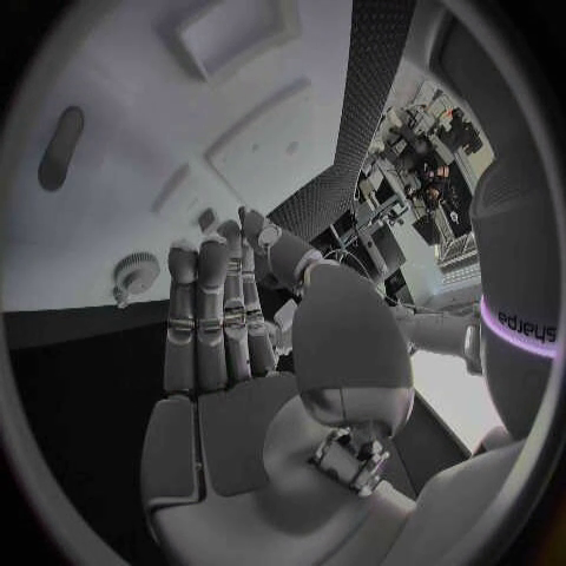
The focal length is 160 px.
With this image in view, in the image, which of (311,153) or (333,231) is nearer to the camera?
(311,153)

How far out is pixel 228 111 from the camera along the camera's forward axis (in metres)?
0.094

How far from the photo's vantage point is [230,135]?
113 mm

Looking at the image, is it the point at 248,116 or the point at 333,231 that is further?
the point at 333,231

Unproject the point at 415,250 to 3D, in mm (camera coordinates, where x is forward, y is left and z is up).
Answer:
(2518, -2816, 521)

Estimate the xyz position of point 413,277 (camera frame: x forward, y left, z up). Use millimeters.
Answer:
(2675, -2882, 76)

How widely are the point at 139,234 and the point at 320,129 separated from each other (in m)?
0.233

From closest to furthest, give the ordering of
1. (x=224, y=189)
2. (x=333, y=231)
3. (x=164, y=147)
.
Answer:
(x=164, y=147) < (x=224, y=189) < (x=333, y=231)

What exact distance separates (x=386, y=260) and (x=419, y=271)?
8.224ft

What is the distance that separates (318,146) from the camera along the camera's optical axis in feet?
0.627

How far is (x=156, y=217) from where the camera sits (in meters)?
0.128

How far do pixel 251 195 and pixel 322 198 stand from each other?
0.227 meters

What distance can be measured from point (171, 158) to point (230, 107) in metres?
0.058

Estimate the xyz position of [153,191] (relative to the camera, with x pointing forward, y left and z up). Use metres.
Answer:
(0.106, 0.111, 0.064)

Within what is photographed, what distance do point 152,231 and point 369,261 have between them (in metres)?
1.341

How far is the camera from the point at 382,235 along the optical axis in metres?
1.169

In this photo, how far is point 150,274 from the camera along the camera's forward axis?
0.164 metres

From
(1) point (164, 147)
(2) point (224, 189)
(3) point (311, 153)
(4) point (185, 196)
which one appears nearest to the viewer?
(1) point (164, 147)

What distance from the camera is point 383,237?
3.813 feet

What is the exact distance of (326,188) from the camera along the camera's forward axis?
324mm

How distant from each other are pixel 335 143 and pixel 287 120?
0.115m

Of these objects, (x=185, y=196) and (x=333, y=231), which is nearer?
(x=185, y=196)

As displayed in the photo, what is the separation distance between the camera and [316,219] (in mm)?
474
